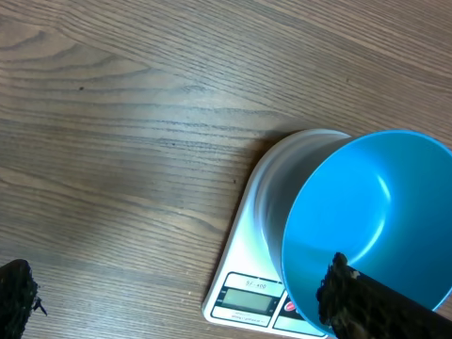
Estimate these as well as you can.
Would the part of the bright blue bowl seen at (383,210) survive a crop that discards the left half of the image? -> yes
If I push the bright blue bowl seen at (383,210) from its right side, will it move toward the centre or away from the centre of the photo? -> toward the centre
